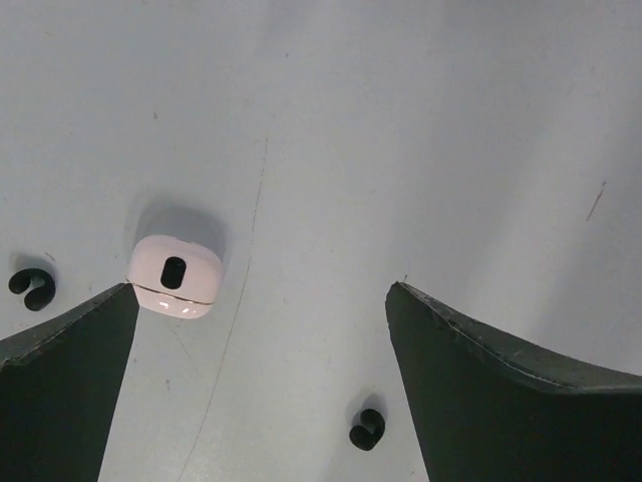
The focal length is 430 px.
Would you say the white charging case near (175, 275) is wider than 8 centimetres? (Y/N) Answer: N
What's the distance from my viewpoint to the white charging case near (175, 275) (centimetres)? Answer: Approximately 25.3 centimetres
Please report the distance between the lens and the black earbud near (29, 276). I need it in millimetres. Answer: Approximately 261 millimetres
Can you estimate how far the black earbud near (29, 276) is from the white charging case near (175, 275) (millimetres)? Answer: Approximately 91 millimetres
